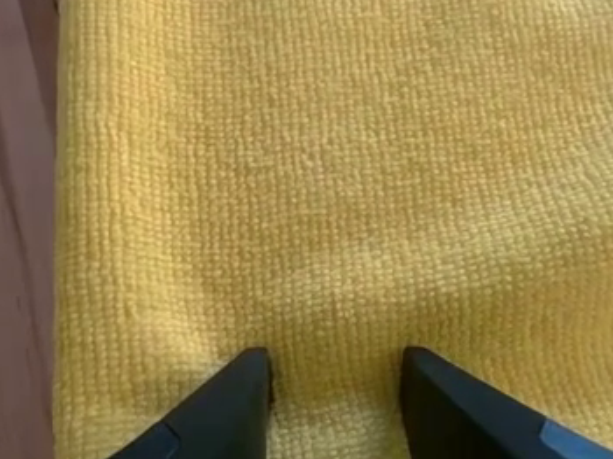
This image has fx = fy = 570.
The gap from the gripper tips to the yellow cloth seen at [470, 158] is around 5 centimetres.
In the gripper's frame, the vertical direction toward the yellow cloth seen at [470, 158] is up.
